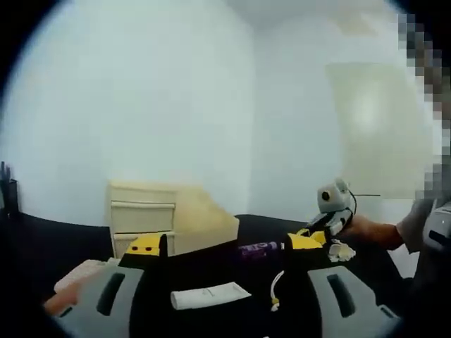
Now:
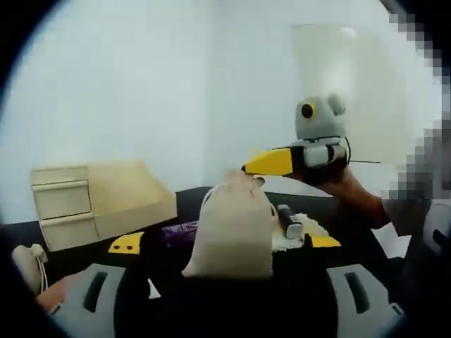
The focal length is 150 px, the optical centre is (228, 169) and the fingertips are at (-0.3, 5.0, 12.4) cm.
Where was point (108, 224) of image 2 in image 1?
[184, 242]
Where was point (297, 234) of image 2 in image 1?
[336, 251]
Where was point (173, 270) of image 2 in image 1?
[255, 279]
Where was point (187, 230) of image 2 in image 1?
[257, 249]
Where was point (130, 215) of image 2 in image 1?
[204, 235]
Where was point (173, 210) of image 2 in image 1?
[236, 233]
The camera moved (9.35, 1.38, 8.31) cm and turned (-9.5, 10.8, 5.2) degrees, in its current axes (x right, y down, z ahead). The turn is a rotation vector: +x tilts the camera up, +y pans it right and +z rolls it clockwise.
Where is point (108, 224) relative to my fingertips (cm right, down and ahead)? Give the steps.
In image 1: (184, 242)
Lens distortion: too large to triangulate
Estimated depth ≈ 20.3 cm
Right of the camera ≈ -23.0 cm
Down from the camera ≈ 10.6 cm
Offset = (right, down, depth) - fingertips = (-23.0, 10.6, 20.3) - (-0.3, 5.0, 12.4) = (-22.7, 5.6, 7.9) cm
Between the fingers? no
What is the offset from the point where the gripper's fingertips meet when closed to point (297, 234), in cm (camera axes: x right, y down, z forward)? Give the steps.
In image 1: (336, 251)
Lens distortion: too large to triangulate
Estimated depth ≈ 20.9 cm
Right of the camera ≈ 11.1 cm
Down from the camera ≈ 10.5 cm
Offset = (right, down, depth) - fingertips = (11.1, 10.5, 20.9) - (-0.3, 5.0, 12.4) = (11.4, 5.5, 8.5) cm
Between the fingers? no
